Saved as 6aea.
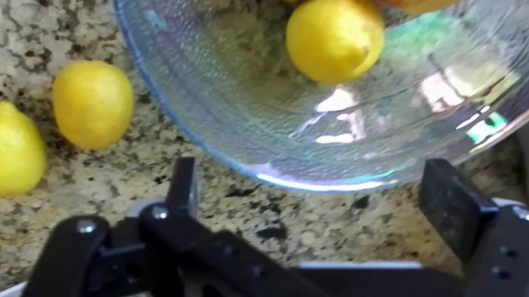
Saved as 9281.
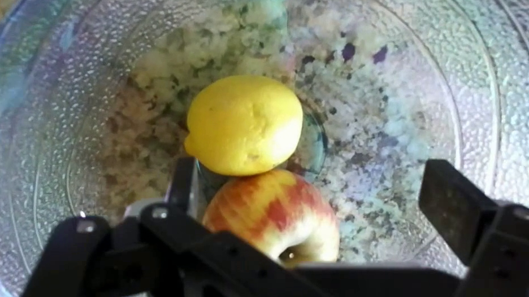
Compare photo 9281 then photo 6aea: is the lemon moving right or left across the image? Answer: left
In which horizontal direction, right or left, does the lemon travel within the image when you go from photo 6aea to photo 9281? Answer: right
